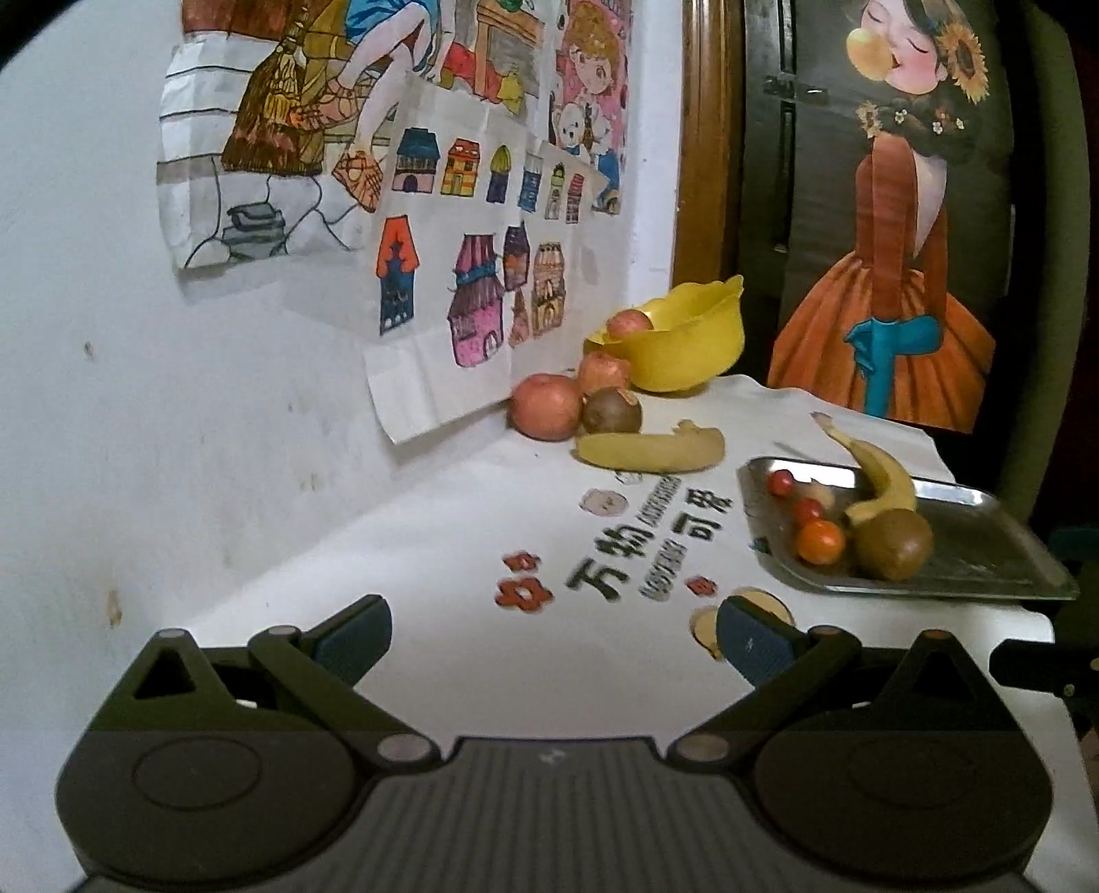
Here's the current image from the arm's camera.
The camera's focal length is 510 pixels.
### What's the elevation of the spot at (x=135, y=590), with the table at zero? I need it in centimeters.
3.4

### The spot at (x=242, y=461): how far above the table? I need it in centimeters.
7.0

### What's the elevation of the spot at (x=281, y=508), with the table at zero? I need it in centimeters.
3.3

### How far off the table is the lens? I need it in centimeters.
18.0

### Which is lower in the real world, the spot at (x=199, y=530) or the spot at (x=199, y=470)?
spot at (x=199, y=530)

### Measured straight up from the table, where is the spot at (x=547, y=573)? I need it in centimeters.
0.0

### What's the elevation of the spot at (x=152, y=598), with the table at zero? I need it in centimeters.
2.4

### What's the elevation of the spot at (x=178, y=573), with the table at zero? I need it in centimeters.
3.0

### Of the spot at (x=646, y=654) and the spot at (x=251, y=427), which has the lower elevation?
spot at (x=646, y=654)

